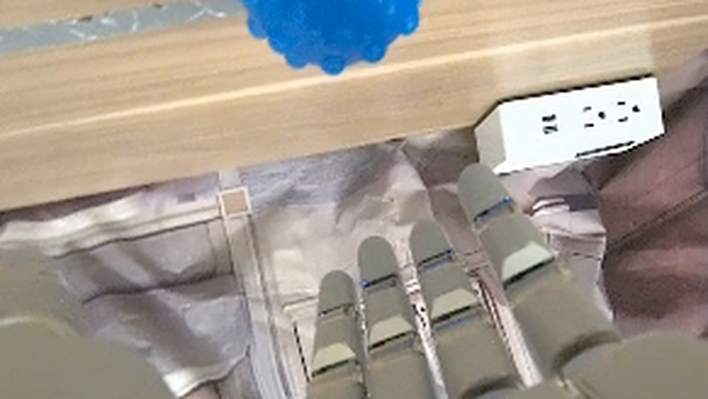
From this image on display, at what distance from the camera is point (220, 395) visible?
1.539 feet

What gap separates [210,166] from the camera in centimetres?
49.5

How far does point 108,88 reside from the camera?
308 millimetres

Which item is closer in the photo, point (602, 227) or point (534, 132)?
point (534, 132)

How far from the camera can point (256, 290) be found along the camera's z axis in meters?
0.51

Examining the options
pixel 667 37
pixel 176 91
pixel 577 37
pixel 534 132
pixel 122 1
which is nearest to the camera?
pixel 122 1

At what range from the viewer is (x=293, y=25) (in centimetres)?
15.6

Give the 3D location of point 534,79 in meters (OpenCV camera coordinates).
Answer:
(0.137, -0.080, 0.430)

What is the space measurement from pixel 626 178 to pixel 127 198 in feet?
1.61

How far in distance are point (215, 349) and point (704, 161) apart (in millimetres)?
501

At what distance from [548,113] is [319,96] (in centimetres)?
20.1

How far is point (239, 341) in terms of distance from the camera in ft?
1.61

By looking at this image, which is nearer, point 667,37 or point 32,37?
point 32,37

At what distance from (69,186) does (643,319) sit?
0.53m

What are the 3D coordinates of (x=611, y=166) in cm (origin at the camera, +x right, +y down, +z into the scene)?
(26.3, -2.7, 56.1)

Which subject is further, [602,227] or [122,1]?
[602,227]

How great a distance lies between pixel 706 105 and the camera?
0.54 meters

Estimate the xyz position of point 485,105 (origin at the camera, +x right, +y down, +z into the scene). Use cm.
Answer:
(11.1, -6.9, 47.7)

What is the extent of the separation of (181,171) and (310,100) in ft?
0.54

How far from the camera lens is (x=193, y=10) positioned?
0.25m

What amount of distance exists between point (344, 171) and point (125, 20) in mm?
314

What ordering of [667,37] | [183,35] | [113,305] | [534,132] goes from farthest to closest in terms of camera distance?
[113,305] → [534,132] → [667,37] → [183,35]

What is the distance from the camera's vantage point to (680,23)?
37.6 cm
